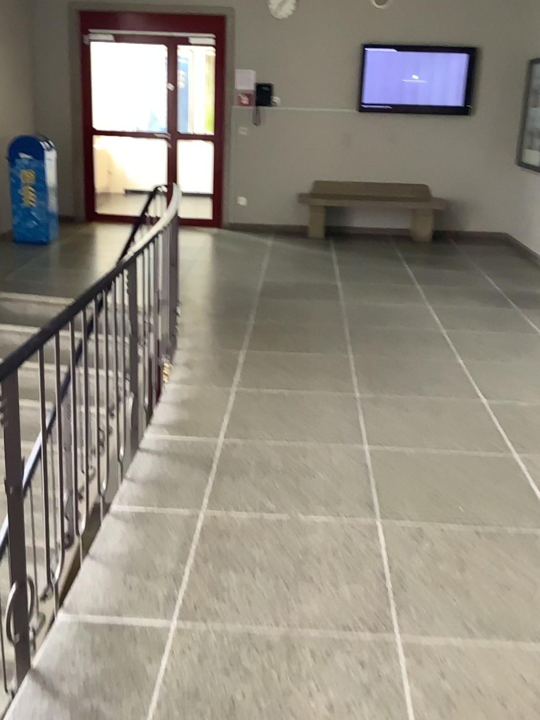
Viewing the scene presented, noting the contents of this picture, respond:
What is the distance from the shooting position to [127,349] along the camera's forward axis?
3.41 meters

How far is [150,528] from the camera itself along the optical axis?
120 inches

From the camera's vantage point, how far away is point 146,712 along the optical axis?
7.07 ft

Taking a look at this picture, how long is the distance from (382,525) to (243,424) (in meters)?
1.09

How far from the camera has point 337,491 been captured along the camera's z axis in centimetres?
334

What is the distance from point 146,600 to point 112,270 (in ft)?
4.29

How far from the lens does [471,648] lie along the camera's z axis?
2442 mm

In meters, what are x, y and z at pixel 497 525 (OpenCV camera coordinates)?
(0.88, 0.64, 3.13)

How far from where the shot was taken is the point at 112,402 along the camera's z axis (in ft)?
10.5

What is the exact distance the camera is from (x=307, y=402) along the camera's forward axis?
427 centimetres

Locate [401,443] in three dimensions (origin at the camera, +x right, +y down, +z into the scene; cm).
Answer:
(62, 39, 382)

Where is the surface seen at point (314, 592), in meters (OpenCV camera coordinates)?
(0.15, 0.77, 2.68)

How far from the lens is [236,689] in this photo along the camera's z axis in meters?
2.25

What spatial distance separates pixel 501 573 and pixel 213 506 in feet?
3.63

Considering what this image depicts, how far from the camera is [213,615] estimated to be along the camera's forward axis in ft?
8.36
